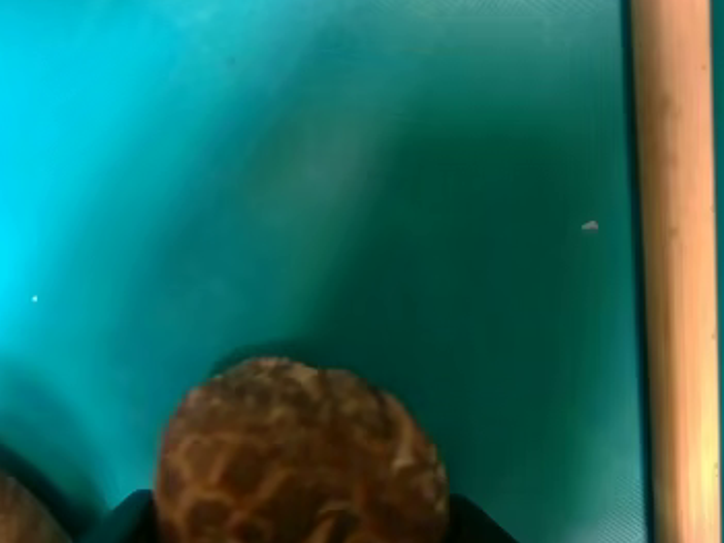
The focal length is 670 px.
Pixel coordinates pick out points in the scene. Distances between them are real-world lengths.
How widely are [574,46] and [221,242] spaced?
5.0cm

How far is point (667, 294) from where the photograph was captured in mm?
85

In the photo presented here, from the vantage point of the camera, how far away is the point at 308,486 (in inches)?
2.94

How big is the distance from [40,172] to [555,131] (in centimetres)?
7.0

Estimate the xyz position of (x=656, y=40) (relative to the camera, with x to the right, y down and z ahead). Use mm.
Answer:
(33, -26, 78)

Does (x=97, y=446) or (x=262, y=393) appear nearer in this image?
(x=262, y=393)

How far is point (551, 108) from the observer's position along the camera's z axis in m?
0.08

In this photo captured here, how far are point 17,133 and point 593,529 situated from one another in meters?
0.10

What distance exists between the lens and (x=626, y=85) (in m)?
0.08

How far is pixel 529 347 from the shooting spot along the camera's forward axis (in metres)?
0.09

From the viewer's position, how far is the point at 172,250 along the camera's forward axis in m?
0.09

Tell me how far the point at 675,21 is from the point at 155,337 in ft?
0.25

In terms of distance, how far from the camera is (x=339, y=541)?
0.07m

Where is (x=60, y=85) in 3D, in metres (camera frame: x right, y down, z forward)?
(-0.041, -0.026, 0.089)

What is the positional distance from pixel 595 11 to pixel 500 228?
0.03 m

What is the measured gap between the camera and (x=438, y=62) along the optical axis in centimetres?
8.3

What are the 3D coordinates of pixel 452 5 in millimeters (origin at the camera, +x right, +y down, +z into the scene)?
(11, -32, 81)

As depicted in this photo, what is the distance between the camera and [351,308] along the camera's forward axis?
92mm

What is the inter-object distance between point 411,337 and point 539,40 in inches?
1.58
